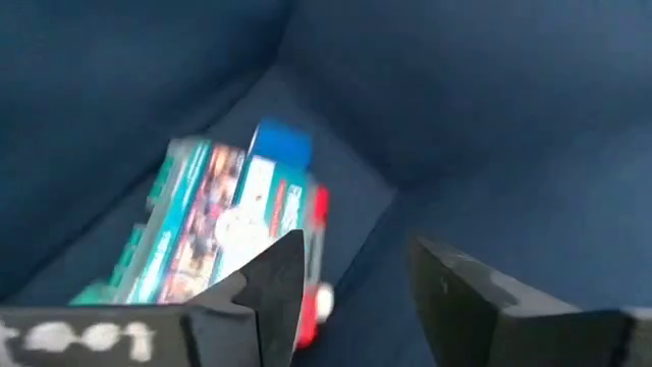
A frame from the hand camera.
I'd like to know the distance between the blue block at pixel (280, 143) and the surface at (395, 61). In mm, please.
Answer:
approximately 121 millimetres
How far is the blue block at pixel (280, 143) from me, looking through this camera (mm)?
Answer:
approximately 301 millimetres
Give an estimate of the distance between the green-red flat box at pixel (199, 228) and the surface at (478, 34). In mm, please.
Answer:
approximately 225 millimetres
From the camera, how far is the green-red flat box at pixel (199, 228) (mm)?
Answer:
approximately 222 millimetres
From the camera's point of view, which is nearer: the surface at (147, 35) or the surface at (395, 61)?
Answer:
the surface at (147, 35)
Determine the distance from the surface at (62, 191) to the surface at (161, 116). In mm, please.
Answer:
approximately 81 millimetres
